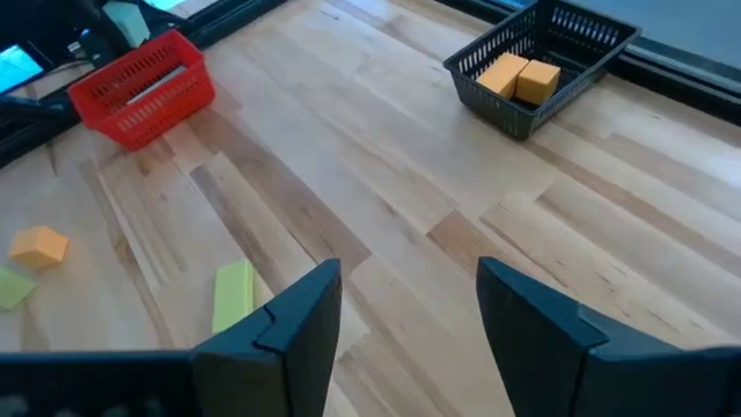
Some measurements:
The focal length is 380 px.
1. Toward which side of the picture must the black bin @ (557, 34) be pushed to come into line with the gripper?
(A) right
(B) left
B
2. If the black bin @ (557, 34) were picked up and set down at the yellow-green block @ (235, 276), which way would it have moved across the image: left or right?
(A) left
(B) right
A
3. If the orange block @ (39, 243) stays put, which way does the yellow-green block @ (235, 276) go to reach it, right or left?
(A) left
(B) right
A
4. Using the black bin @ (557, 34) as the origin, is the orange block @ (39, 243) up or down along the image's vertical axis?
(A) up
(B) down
B
